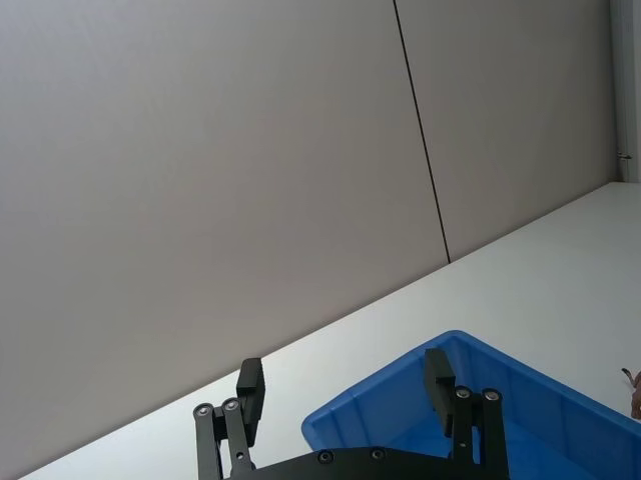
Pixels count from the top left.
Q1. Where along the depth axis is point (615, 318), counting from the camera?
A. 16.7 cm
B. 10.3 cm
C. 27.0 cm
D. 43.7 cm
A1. D

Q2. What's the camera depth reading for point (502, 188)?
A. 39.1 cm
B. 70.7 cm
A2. B

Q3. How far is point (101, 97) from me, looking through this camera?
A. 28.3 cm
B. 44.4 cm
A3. B

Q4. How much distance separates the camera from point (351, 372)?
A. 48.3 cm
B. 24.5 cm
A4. A

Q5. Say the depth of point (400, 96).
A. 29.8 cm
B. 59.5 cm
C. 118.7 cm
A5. B

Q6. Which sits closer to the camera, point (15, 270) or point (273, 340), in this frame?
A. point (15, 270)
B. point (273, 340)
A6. A

